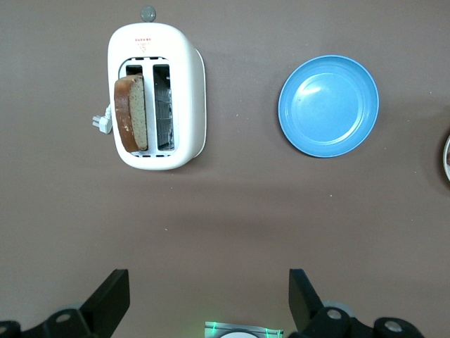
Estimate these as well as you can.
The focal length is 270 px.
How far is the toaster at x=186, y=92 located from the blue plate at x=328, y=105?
Around 11.9 inches, point to point.

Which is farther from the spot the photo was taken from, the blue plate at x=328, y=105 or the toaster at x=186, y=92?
The blue plate is more distant.

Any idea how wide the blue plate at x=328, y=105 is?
Somewhere near 7.8 inches.

